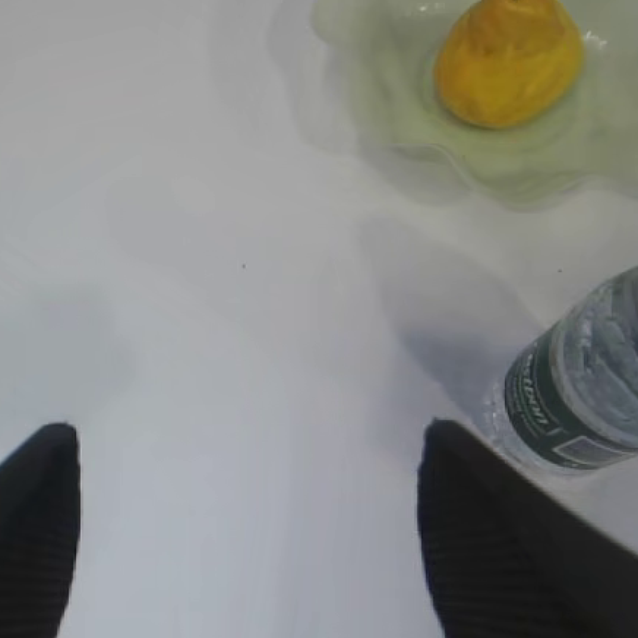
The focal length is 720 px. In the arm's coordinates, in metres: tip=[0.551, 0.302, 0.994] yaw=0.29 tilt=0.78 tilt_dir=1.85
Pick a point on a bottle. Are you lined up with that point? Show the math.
Bottle: pixel (605, 388)
Where the gripper would land if it went straight down: (235, 554)
Error right in the picture ≈ 0.124 m
Error up in the picture ≈ 0.049 m
Picture right, in the arm's axes = (cos(yaw), sin(yaw)) = (cos(0.29), sin(0.29)) = (0.958, 0.286)
Picture up, in the arm's axes = (-sin(yaw), cos(yaw)) = (-0.286, 0.958)
Move = error right * picture right + error up * picture up = 0.124 * (0.958, 0.286) + 0.049 * (-0.286, 0.958) = (0.105, 0.082) m
Goal = tip + move = (0.551, 0.302) + (0.105, 0.082) = (0.656, 0.384) m
Distance to move = sqrt(0.105^2 + 0.082^2) = 0.133 m
Lined up (within 0.02 m)? 0.133 >= 0.02, so no
